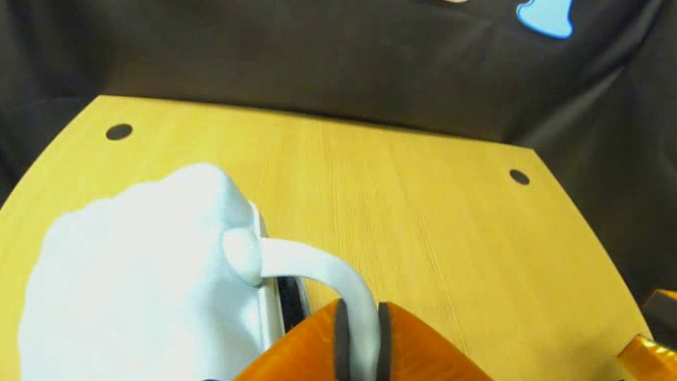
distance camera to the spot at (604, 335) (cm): 34
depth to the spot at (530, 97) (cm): 65
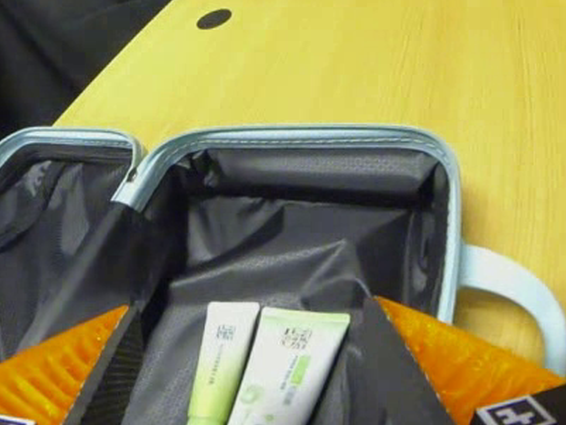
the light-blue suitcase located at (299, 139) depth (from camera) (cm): 31
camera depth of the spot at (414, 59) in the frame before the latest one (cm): 56
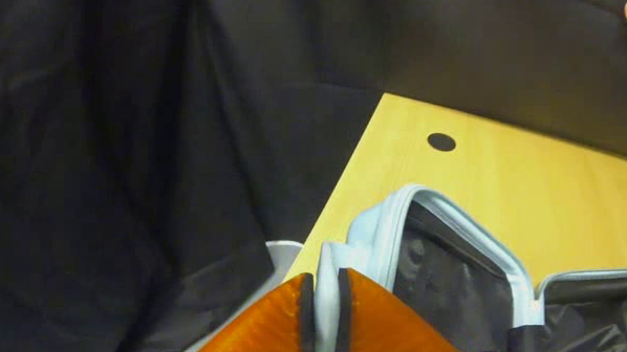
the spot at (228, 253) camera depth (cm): 78
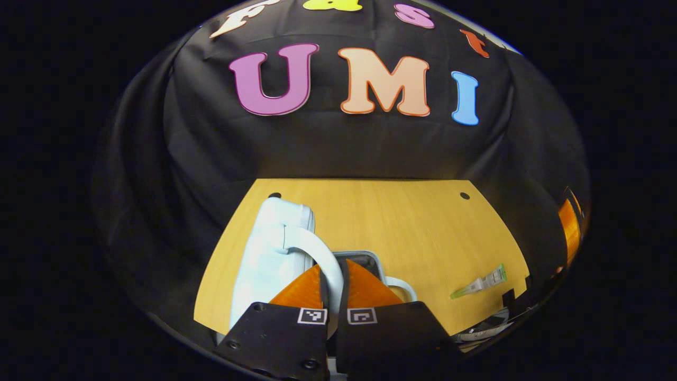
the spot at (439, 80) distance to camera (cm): 21
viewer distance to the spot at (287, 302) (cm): 7
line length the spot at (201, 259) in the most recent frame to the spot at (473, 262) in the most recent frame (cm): 82
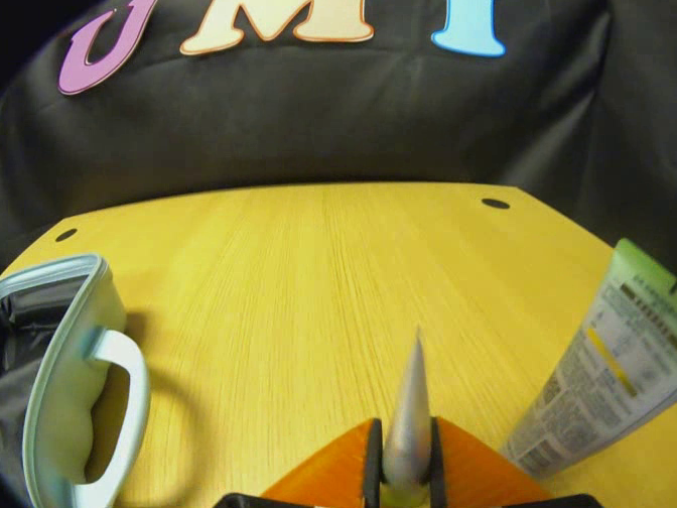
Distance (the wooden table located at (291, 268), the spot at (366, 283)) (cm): 8
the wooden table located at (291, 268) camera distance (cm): 33
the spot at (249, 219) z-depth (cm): 46
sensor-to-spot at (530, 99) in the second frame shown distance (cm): 36
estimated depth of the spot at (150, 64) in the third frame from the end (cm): 46
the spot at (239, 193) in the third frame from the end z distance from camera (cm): 76
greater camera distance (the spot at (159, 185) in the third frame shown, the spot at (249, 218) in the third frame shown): spot at (249, 218) in the third frame shown
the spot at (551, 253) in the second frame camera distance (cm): 28
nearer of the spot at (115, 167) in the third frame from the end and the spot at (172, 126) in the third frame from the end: spot at (115, 167) in the third frame from the end
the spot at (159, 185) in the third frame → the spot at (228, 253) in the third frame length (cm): 29
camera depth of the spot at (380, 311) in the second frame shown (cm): 14
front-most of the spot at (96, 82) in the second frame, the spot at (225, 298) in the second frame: spot at (225, 298) in the second frame
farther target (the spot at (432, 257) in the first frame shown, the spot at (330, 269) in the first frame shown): spot at (432, 257) in the first frame shown
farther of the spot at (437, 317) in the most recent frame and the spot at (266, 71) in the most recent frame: spot at (266, 71) in the most recent frame
